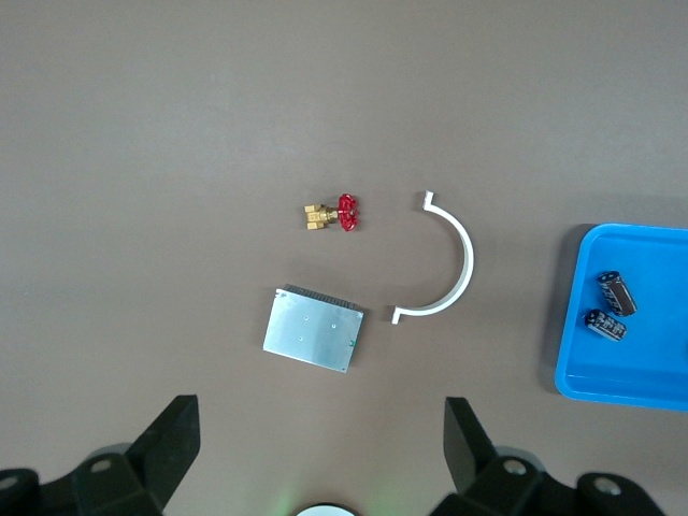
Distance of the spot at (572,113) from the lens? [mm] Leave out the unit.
566

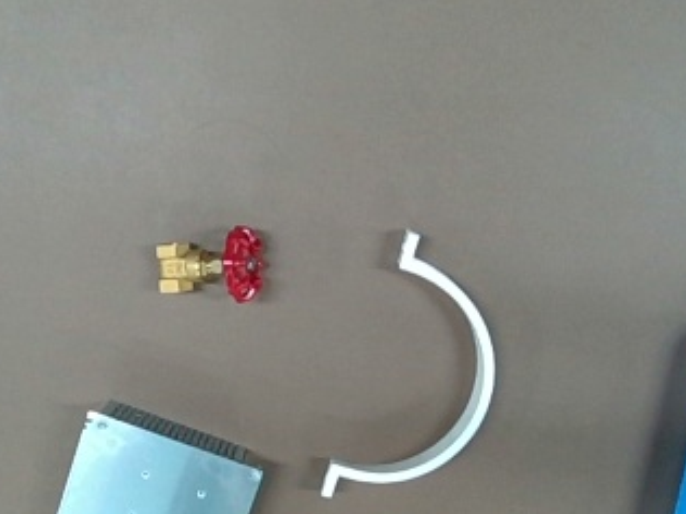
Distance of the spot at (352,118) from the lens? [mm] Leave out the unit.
594

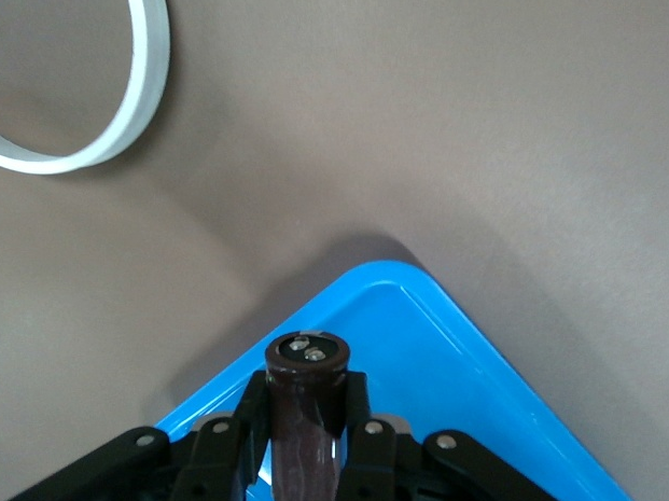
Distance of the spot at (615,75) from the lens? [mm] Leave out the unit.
211

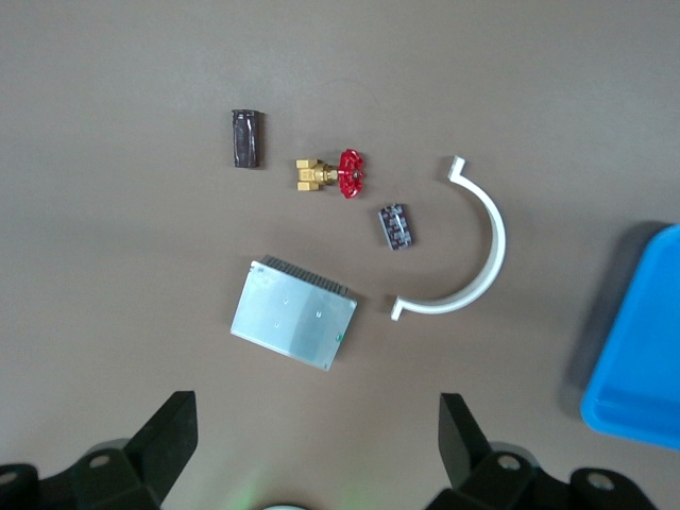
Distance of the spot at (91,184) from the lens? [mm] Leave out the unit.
506

